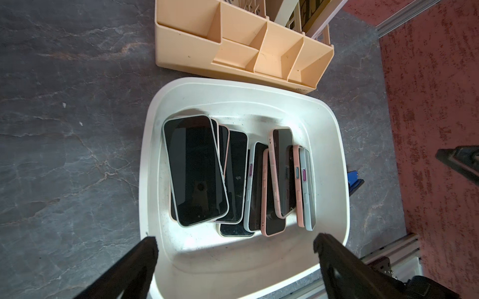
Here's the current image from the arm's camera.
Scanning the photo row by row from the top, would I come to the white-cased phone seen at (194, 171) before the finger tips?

yes

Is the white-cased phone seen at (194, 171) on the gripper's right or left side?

left

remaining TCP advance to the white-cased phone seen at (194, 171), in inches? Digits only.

5.8

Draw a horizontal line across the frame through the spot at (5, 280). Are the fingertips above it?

yes

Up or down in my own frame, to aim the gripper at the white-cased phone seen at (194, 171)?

down

